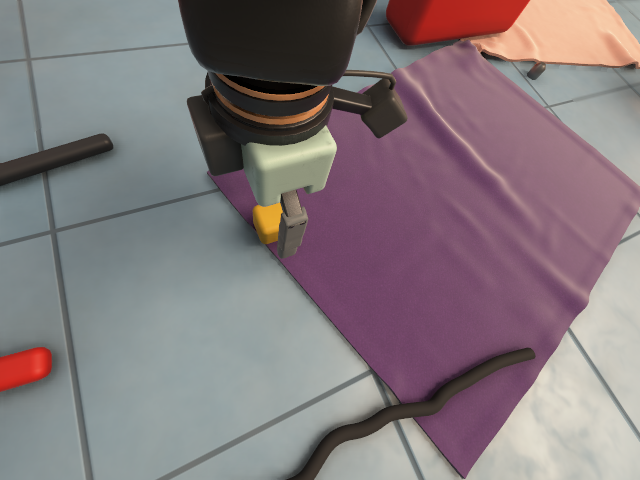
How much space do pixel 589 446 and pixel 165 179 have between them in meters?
0.524

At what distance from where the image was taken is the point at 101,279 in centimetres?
27.4

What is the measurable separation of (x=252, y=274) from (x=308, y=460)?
0.170m

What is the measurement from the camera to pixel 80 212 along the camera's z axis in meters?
0.295

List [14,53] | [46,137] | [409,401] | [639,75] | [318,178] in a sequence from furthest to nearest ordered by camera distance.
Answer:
1. [639,75]
2. [14,53]
3. [46,137]
4. [409,401]
5. [318,178]

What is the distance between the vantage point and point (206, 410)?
0.250 m

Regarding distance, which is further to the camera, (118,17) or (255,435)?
(118,17)

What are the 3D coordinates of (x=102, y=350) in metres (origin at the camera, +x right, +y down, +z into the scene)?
(-0.189, 0.096, 0.253)

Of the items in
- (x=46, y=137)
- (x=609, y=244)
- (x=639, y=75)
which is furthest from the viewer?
(x=639, y=75)

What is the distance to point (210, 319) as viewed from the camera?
0.278 metres

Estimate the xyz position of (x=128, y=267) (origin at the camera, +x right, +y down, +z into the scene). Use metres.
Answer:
(-0.186, 0.027, 0.283)

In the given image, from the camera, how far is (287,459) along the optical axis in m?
0.247

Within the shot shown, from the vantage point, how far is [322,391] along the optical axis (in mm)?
271

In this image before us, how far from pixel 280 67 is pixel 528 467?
0.391 meters

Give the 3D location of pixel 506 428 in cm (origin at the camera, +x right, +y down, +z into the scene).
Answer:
(18.4, 18.6, 28.7)

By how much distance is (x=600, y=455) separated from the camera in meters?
0.293

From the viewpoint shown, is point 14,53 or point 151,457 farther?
point 14,53

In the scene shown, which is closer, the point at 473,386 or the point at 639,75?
the point at 473,386

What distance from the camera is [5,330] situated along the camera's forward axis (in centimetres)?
24.6

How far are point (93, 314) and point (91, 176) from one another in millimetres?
149

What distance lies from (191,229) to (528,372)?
0.385m

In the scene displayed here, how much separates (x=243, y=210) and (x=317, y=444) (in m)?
0.236

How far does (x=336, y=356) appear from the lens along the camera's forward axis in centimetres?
28.5
